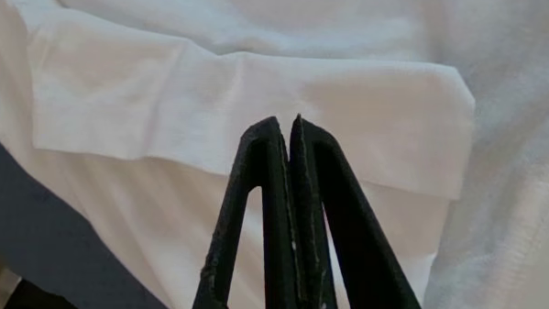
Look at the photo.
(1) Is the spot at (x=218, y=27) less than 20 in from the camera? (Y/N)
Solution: Y.
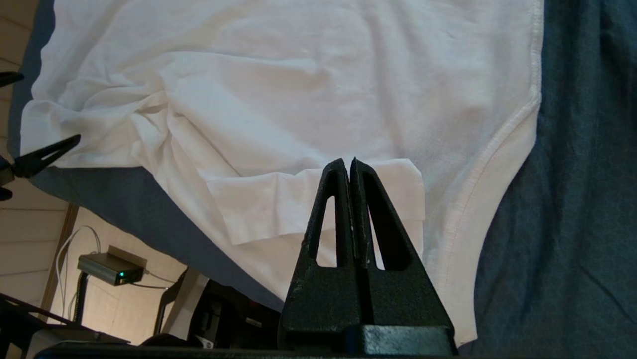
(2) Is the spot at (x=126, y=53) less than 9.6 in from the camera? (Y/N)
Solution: N.
